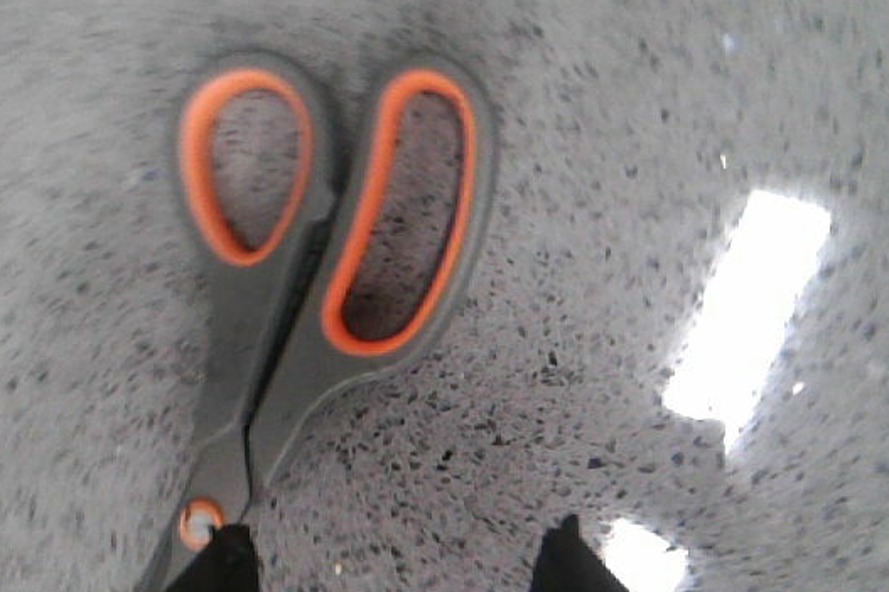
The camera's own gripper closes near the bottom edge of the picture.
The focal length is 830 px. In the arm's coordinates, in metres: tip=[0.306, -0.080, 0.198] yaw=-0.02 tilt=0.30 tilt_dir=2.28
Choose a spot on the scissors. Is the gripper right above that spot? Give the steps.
Scissors: pixel (279, 363)
Where the gripper would land: (458, 446)
Gap right in the picture: about -0.042 m
Gap up in the picture: about 0.018 m
Picture right, in the arm's axes = (cos(yaw), sin(yaw)) = (cos(-0.02), sin(-0.02)) = (1.000, -0.020)
Picture up, in the arm's axes = (-sin(yaw), cos(yaw)) = (0.020, 1.000)
Move = gap right * picture right + gap up * picture up = -0.042 * (1.000, -0.020) + 0.018 * (0.020, 1.000) = (-0.042, 0.019) m
Goal = tip + move = (0.306, -0.080) + (-0.042, 0.019) = (0.264, -0.061) m
Distance to move = sqrt((-0.042)^2 + 0.019^2) = 0.046 m
Lined up (within 0.02 m)? 0.046 >= 0.02, so no
